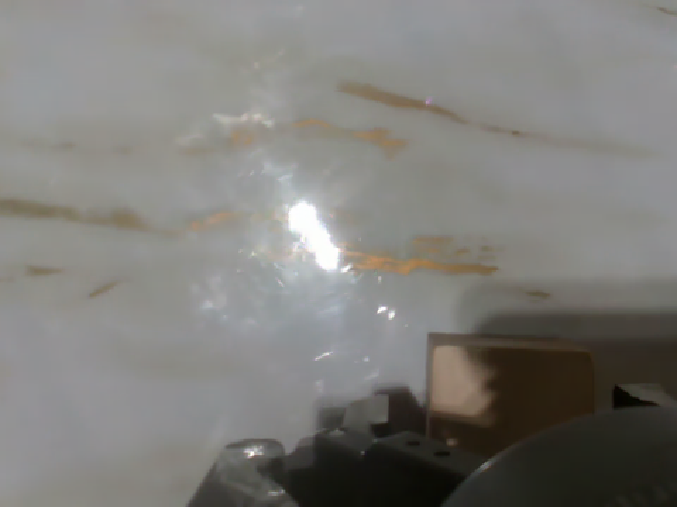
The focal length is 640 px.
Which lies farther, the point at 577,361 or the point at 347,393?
the point at 347,393

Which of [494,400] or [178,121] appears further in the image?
[178,121]

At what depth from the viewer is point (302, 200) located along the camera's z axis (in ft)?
0.80

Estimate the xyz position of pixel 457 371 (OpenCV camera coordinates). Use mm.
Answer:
(34, 34, 181)

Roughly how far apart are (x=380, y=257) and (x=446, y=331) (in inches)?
1.49

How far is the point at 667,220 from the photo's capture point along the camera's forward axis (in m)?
0.23

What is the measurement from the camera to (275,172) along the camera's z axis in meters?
0.25

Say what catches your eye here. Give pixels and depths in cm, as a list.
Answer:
- small block (511,392): 17.8 cm

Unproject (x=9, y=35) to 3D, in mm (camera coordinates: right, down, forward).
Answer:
(-126, -84, 258)

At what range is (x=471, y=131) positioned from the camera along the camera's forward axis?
24.1 centimetres

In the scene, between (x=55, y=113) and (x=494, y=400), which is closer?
(x=494, y=400)

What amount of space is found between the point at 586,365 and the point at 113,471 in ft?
0.57

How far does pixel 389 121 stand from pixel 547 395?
0.12m

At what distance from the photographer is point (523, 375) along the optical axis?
0.585 ft

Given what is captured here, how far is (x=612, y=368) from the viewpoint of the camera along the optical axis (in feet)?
0.76

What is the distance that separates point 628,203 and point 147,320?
187mm

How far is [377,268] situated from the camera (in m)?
0.24

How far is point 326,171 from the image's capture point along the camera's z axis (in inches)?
9.65
